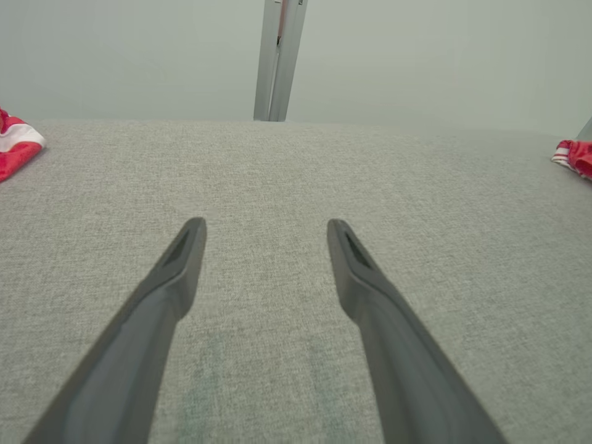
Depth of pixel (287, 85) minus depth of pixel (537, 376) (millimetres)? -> 460 mm.
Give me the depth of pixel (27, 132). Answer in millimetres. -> 218 mm.
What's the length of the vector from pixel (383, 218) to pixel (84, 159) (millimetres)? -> 241 mm.
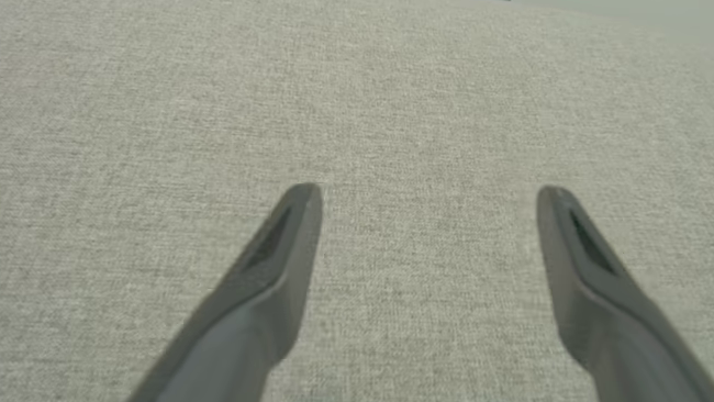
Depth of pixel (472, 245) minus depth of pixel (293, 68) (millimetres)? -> -64 mm.
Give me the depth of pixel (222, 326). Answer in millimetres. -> 75 mm.
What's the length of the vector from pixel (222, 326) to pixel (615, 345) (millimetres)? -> 53 mm.
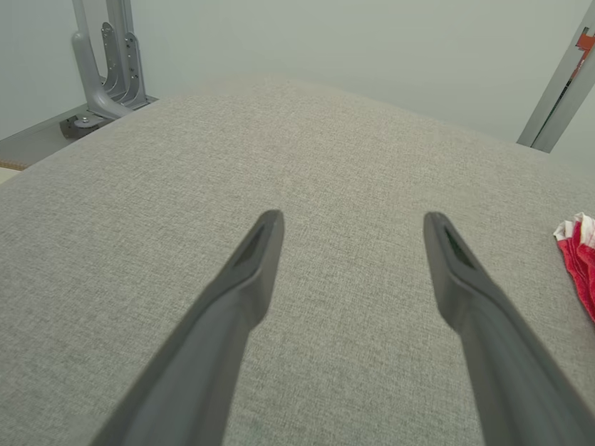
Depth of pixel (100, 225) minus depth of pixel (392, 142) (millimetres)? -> -115 mm.
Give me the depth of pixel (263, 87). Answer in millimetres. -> 440 mm.
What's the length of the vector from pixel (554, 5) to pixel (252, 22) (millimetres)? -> 600 mm.
